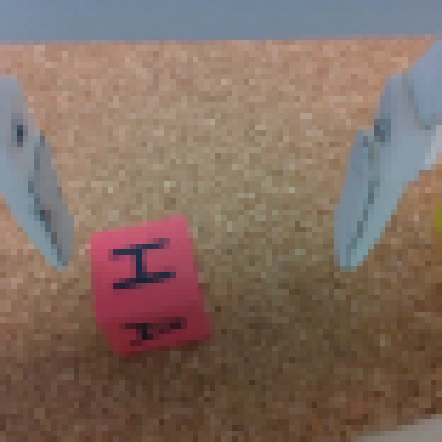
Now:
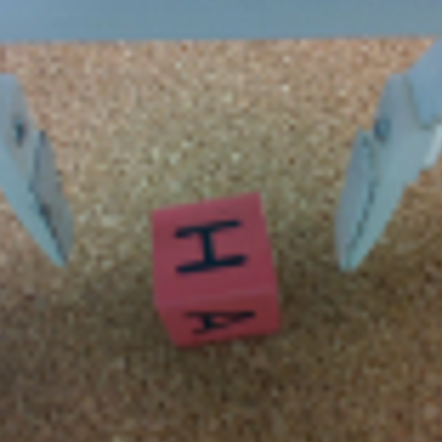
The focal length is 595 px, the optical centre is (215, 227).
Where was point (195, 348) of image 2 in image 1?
[136, 356]
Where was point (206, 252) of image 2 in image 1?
[138, 269]
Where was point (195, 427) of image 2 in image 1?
[137, 427]
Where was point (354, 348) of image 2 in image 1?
[276, 348]
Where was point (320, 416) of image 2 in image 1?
[246, 409]
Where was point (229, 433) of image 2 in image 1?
[167, 430]
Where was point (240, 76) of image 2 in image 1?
[175, 110]
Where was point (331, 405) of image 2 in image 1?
[256, 399]
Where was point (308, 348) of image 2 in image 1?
[237, 350]
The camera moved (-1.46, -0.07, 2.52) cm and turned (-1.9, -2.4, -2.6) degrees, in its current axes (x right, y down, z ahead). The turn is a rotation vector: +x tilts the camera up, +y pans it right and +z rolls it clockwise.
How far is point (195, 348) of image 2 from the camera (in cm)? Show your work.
Same point in image 1: (136, 356)
Lens distortion: small
Without the rotation = (136, 356) rotated by (1.9, 2.4, 2.6) degrees = (156, 332)
Parallax in x = 156 - 195 = -39 px
Pixels from centre = 156 - 215 = -59 px
Depth = (focal length × move right - pixels from centre × move ahead) / parallax = (595 × (-1.46) - (-59) × 2.52) / (-39) = (-868.7 - (-148.68)) / (-39) = -720.02 / (-39) = 18.5 cm
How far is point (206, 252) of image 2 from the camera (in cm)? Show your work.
Same point in image 1: (138, 269)
Lens distortion: small
Without the rotation = (138, 269) rotated by (1.9, 2.4, 2.6) degrees = (162, 246)
Parallax in x = 162 - 206 = -44 px
Pixels from centre = 162 - 215 = -53 px
Depth = (focal length × move right - pixels from centre × move ahead) / parallax = (595 × (-1.46) - (-53) × 2.52) / (-44) = (-868.7 - (-133.56)) / (-44) = -735.14 / (-44) = 16.7 cm
